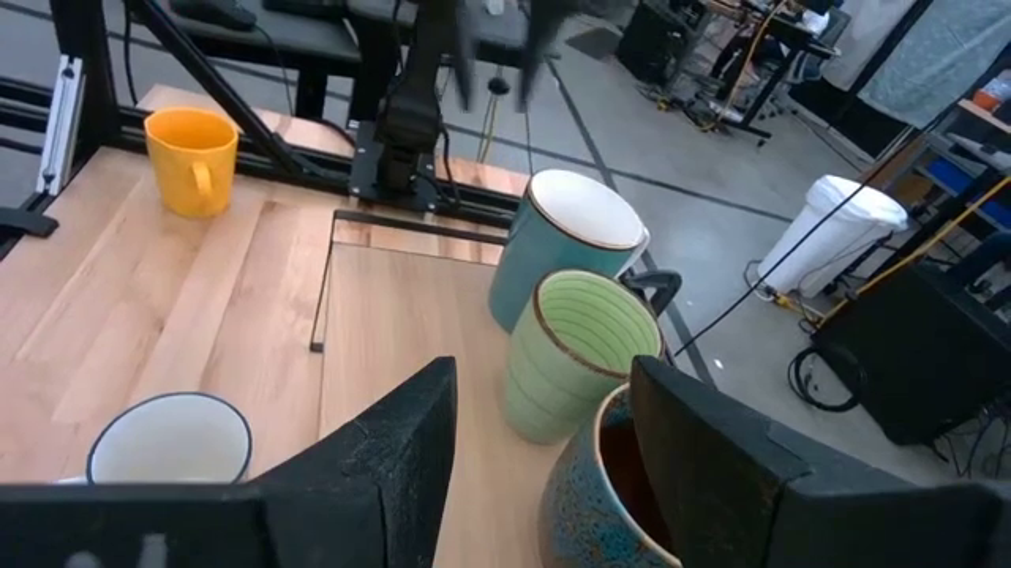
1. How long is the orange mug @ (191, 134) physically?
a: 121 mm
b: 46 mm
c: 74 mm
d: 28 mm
a
